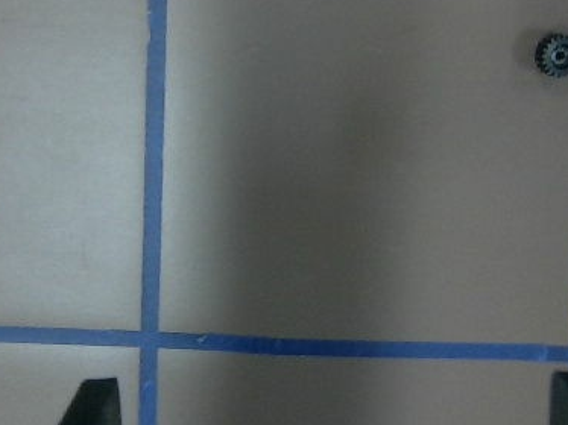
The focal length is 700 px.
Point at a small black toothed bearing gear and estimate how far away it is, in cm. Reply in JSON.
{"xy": [556, 50], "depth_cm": 34.7}
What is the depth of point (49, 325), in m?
0.38
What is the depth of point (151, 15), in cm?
34.9
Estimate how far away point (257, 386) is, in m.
0.39
